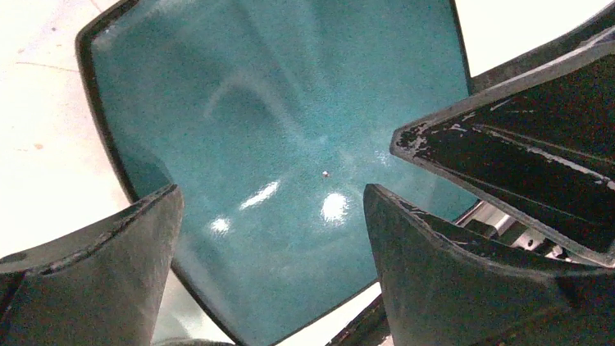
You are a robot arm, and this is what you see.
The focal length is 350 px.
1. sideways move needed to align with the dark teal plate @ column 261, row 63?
left by 3 millimetres
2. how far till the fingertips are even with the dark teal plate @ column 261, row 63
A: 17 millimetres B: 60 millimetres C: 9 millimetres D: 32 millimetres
B
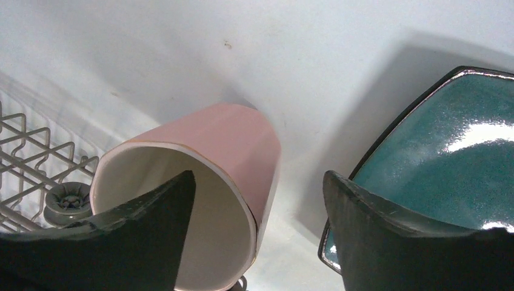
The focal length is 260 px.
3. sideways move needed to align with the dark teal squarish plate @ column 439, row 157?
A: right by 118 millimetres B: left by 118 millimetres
A
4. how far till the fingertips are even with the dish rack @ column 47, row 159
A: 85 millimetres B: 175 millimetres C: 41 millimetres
A
